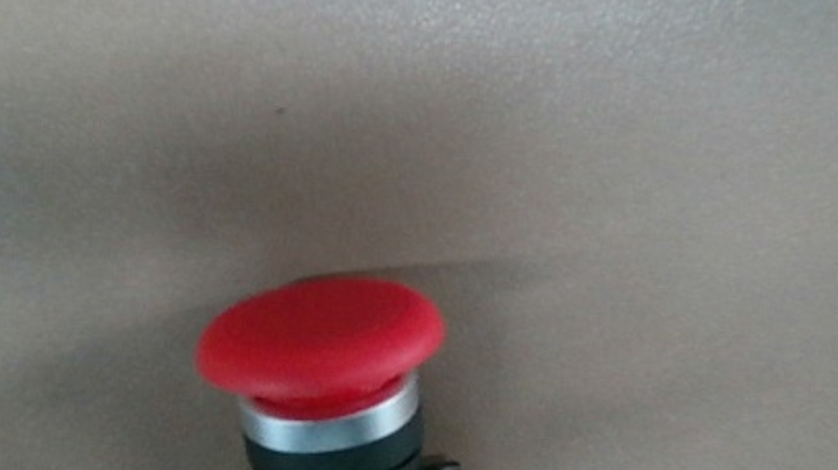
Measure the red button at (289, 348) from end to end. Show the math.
Real size ≈ 3.7 cm
Opposite edges: (199, 348), (437, 348)
Size in pixels = 437 - 199 = 238 px
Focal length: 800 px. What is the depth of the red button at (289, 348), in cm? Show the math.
Distance from the camera = focal length * real size / size in pixels = 800 * 3.7 / 238 = 12.4 cm
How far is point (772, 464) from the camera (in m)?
0.15
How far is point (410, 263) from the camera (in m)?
0.14
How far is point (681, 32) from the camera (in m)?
0.13
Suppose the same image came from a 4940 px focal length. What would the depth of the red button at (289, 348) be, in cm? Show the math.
Distance from the camera = focal length * real size / size in pixels = 4940 * 3.7 / 238 = 76.8 cm
